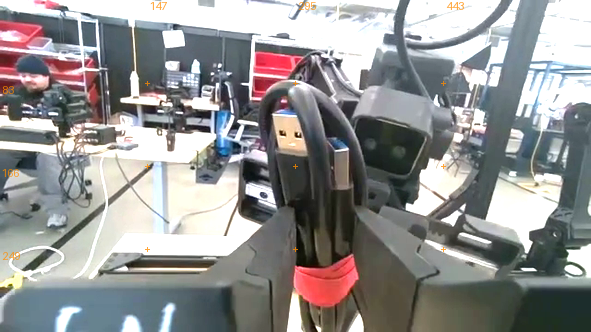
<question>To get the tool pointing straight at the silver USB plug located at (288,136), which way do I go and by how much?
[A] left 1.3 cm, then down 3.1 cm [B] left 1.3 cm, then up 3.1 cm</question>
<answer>B</answer>
